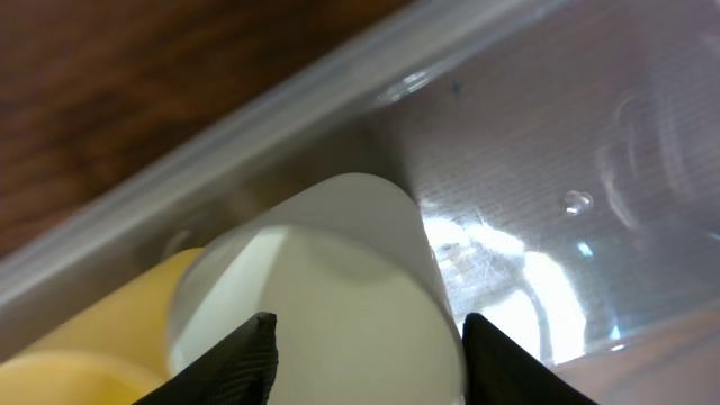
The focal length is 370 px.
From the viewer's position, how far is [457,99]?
0.490ft

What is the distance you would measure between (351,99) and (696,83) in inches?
5.33

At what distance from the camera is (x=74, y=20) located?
0.149 m

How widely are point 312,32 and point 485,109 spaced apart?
7.7cm

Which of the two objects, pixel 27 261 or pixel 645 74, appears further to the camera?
pixel 27 261

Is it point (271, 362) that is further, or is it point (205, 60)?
point (205, 60)

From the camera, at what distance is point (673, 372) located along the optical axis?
0.187 metres

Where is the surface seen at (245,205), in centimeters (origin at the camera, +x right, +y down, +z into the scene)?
(-5.5, 0.0, 17.1)

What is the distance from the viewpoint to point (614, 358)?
7.33 inches

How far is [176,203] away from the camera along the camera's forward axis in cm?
17.3

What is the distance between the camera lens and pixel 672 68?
0.140m

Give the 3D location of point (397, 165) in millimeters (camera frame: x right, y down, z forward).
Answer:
(15, -17, 160)

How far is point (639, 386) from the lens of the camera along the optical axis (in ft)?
0.627

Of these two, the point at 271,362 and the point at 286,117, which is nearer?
the point at 271,362

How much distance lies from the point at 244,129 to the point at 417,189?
0.080 m

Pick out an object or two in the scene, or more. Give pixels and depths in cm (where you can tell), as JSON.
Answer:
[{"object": "container wall", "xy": [281, 107], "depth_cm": 15.5}, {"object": "white cup", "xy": [336, 280]}]

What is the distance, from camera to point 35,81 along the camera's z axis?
0.158 metres

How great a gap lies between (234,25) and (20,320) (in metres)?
0.206
